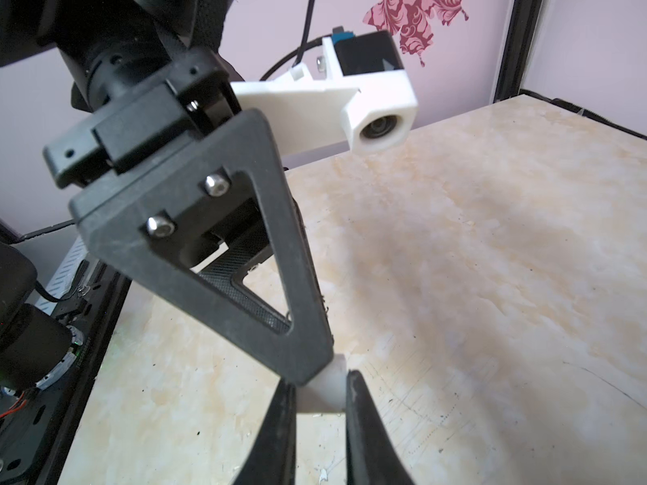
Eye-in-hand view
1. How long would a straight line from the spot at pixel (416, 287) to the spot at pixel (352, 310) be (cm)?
Around 6.8 cm.
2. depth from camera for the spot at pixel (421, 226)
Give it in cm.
Looks like 33.2 cm.
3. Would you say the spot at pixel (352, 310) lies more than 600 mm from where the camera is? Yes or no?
No
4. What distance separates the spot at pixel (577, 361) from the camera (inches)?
Close to 8.3 in.
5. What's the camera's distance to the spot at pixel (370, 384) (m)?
Its depth is about 0.228 m.
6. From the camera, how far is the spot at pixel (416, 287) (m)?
The spot at pixel (416, 287) sits about 0.278 m away.
